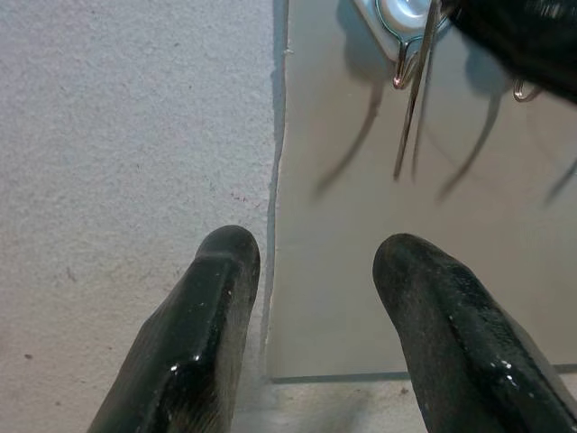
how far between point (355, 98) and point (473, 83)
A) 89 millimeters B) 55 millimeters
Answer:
B
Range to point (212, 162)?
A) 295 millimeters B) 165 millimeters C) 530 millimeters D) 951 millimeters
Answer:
B
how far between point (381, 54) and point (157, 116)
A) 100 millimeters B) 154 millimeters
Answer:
A
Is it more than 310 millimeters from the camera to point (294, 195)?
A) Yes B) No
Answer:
B
